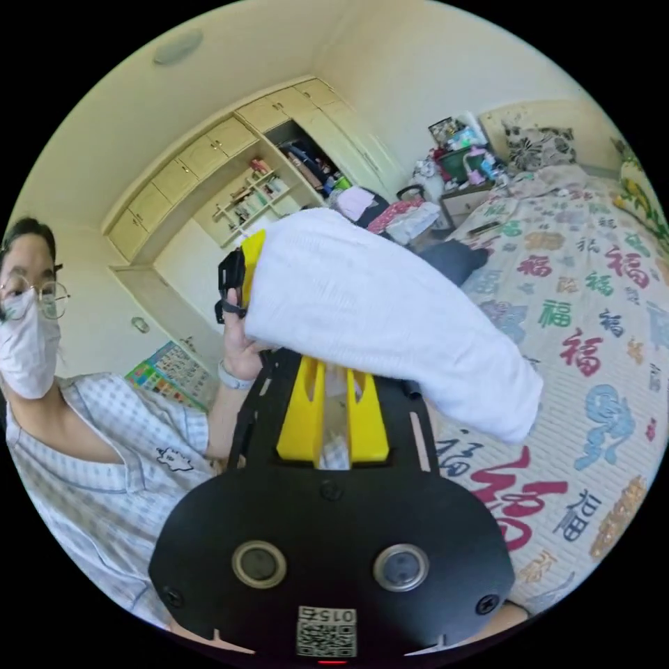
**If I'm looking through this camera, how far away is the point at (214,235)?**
79.5 in.

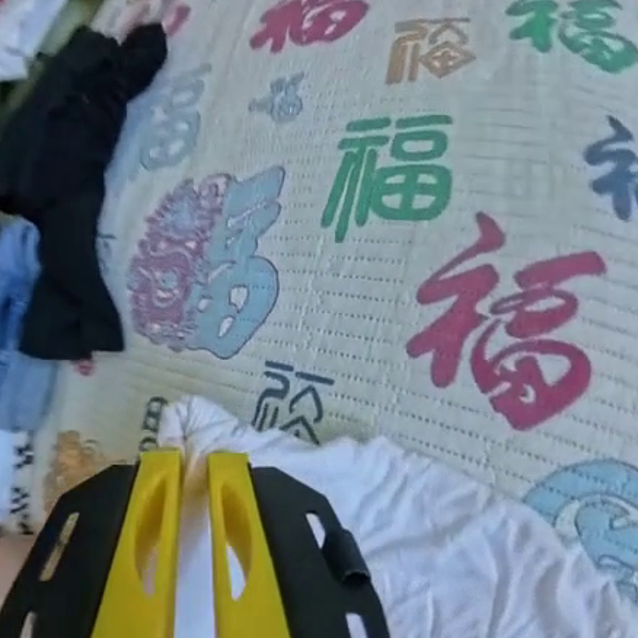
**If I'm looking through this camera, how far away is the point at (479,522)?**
8.1 in.

